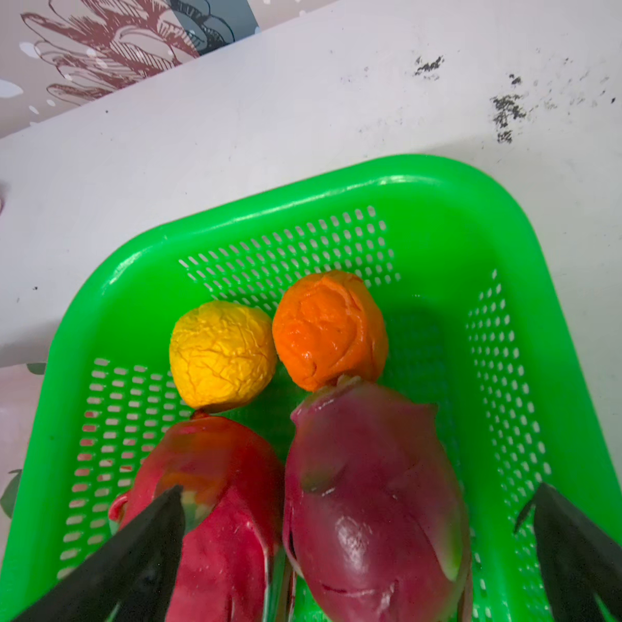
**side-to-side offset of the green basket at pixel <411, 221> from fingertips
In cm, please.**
right 3 centimetres

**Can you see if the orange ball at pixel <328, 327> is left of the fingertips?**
yes

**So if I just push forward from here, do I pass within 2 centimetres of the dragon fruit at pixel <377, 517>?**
no

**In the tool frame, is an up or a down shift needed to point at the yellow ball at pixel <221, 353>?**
down

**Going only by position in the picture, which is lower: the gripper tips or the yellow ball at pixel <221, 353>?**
the gripper tips

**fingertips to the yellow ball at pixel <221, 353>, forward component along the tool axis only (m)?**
0.11 metres

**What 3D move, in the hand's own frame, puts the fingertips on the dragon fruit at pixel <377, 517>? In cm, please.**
right 1 centimetre, down 3 centimetres, forward 2 centimetres

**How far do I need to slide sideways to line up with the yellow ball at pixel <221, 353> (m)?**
left 0.08 metres

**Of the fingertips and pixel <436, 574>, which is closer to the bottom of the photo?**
pixel <436, 574>

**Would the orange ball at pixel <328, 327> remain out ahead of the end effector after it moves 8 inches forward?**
no

